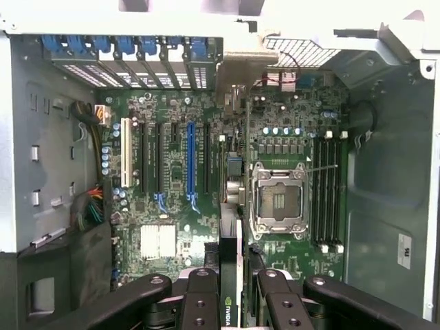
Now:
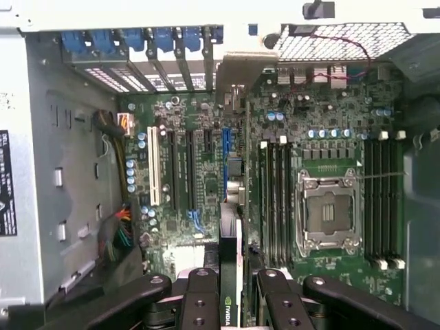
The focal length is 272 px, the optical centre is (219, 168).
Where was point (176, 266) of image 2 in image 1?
[142, 243]
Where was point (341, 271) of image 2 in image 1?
[289, 254]
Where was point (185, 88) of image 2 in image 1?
[156, 85]
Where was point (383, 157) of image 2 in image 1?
[329, 154]
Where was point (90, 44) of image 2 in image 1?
[66, 45]
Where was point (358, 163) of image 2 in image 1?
[308, 159]
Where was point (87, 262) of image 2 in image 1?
[58, 228]
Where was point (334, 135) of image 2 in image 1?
[286, 132]
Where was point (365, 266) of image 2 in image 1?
[311, 250]
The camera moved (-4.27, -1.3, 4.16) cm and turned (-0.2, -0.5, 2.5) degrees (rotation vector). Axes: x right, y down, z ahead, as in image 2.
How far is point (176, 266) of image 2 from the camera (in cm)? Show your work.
In image 1: (142, 243)
Lens distortion: small
Without the rotation = (142, 243) rotated by (0.2, 0.5, -2.5) degrees = (148, 245)
Shift in x = 148 - 176 = -28 px
Pixels from centre = 148 - 219 = -71 px
Depth = (focal length * move right - pixels from centre * move ahead) / shift = (272 * (-4.27) - (-71) * 4.16) / (-28) = (-1161.44 - (-295.36)) / (-28) = -866.08 / (-28) = 30.9 cm
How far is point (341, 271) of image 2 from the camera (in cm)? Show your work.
In image 1: (289, 254)
Lens distortion: small
Without the rotation = (289, 254) rotated by (0.2, 0.5, -2.5) degrees = (295, 250)
Shift in x = 295 - 341 = -46 px
Pixels from centre = 295 - 219 = 76 px
Depth = (focal length * move right - pixels from centre * move ahead) / shift = (272 * (-4.27) - 76 * 4.16) / (-46) = (-1161.44 - 316.16) / (-46) = -1477.6 / (-46) = 32.1 cm
